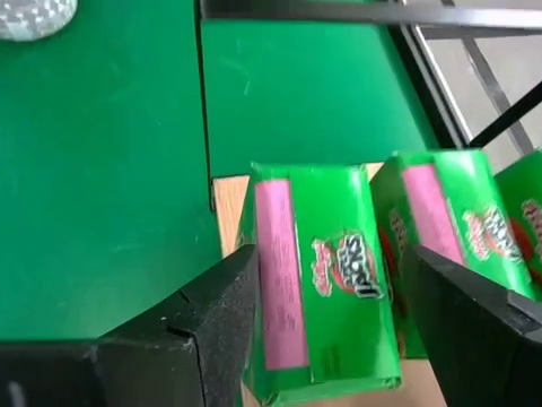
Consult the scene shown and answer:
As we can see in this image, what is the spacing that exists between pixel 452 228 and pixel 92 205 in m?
0.244

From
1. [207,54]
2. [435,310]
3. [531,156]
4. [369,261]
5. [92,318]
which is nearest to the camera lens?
[435,310]

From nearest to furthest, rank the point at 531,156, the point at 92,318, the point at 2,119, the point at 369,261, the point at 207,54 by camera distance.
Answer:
the point at 369,261 < the point at 531,156 < the point at 92,318 < the point at 2,119 < the point at 207,54

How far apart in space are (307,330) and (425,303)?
1.28 inches

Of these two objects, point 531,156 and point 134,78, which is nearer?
point 531,156

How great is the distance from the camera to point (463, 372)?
7.2 cm

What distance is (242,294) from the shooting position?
85mm

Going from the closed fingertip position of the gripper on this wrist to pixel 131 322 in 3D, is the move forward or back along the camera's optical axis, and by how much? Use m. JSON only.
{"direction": "back", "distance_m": 0.042}

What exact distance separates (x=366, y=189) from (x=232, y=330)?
67 mm

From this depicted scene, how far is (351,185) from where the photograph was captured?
0.120 m

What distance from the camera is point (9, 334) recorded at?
0.785 feet

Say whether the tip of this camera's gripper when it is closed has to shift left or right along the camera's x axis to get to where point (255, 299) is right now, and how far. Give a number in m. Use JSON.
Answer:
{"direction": "left", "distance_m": 0.025}

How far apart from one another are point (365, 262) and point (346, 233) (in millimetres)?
11

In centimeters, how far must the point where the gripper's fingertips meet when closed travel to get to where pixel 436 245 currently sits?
3.6

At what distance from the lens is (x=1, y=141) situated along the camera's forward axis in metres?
0.284

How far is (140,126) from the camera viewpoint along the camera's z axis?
30.3 cm

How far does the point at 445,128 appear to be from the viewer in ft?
1.073

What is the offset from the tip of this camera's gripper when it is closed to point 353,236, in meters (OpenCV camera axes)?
(0.005, -0.008, 0.005)

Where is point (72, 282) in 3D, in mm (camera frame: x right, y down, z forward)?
(-129, 52, 254)

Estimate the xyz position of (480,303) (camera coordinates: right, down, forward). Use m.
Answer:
(0.040, 0.019, 0.066)

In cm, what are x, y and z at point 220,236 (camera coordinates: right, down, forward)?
(-3.1, 2.1, 23.5)

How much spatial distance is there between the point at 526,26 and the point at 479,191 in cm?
8.6

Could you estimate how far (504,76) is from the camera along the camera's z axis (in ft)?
4.778

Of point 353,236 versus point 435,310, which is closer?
point 435,310

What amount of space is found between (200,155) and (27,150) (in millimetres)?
122

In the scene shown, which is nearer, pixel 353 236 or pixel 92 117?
pixel 353 236

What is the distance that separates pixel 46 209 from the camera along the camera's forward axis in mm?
270
